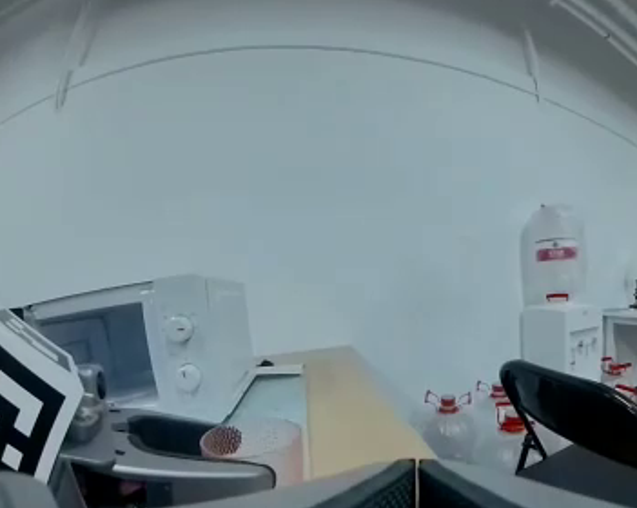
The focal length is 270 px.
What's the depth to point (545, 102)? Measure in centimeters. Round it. 127 cm
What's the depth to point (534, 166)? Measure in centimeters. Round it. 119 cm
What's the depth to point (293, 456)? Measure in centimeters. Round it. 18 cm
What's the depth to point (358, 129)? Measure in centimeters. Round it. 119 cm
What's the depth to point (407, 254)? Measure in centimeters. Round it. 111 cm
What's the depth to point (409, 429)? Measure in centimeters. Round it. 34 cm
